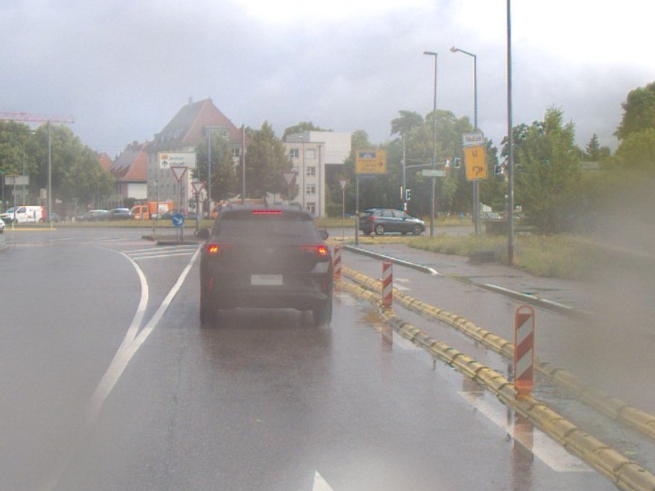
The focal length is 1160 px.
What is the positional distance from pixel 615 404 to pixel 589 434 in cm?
146

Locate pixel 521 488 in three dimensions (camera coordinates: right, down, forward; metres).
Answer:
(1.54, 1.84, 9.40)

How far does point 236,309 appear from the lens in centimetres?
1475

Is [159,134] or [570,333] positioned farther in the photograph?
[159,134]

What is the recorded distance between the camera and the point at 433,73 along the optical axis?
3286 centimetres

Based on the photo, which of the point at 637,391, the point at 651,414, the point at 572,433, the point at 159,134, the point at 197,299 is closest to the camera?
the point at 572,433

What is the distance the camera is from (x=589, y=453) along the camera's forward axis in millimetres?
7576

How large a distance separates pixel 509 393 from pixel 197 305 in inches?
231

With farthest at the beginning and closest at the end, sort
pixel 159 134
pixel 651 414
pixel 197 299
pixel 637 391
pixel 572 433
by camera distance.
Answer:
1. pixel 159 134
2. pixel 197 299
3. pixel 637 391
4. pixel 651 414
5. pixel 572 433

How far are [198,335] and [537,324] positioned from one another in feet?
19.5

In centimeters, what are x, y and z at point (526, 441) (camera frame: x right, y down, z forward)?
(137, 129, 818)

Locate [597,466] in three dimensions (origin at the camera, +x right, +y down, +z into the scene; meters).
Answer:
(1.84, 1.44, 8.10)

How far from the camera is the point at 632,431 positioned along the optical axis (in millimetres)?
8673

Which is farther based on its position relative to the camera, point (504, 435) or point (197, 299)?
point (197, 299)

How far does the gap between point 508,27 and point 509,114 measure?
2.20 meters

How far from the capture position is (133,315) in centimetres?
1453

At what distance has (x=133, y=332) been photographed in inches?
576

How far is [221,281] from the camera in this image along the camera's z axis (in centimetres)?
1467

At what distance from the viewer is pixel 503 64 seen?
32.7 meters

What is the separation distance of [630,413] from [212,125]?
4828 cm

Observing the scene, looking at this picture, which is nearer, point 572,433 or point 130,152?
point 572,433

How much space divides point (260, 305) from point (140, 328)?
5.31 ft

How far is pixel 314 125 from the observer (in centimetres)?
5694
